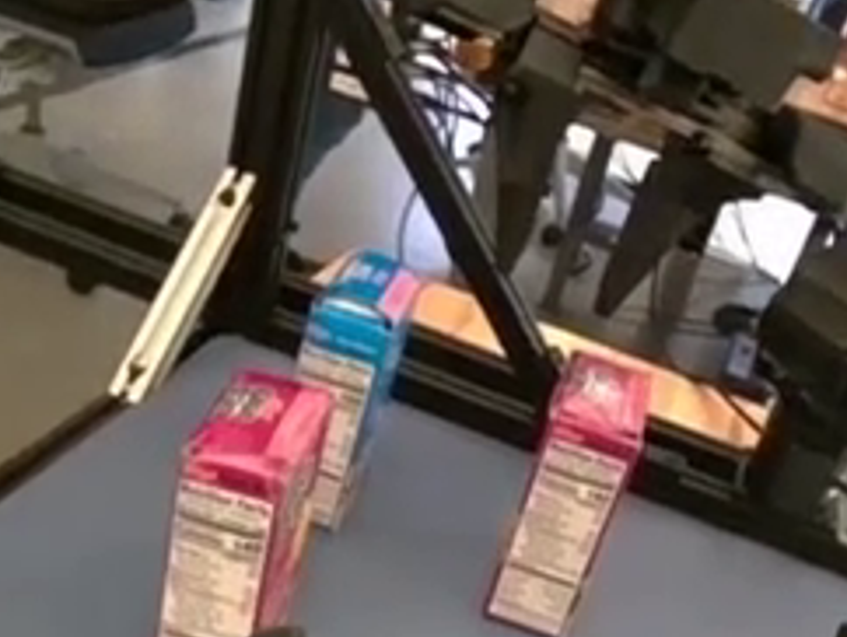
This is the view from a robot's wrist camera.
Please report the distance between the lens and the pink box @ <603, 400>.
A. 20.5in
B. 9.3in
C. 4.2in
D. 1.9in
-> A
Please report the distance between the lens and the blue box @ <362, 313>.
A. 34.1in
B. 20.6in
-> B
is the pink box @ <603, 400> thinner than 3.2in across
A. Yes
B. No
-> A
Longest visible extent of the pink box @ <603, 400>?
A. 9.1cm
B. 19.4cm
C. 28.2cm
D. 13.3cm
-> D
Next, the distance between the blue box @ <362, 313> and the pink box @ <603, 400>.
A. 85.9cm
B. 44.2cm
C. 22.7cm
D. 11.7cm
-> D
